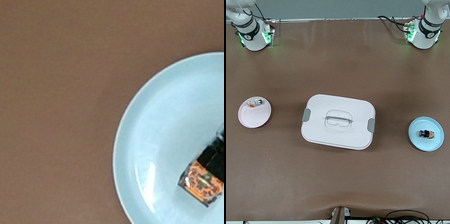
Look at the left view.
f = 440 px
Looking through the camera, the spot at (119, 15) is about 15.8 inches away.
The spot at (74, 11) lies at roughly 16.1 inches from the camera.
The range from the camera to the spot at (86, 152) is 15.9 inches.
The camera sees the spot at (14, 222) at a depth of 16.4 inches.
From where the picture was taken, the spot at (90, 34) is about 16.0 inches away.
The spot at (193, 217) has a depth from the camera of 14.8 inches.
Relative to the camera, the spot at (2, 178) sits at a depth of 16.5 inches.
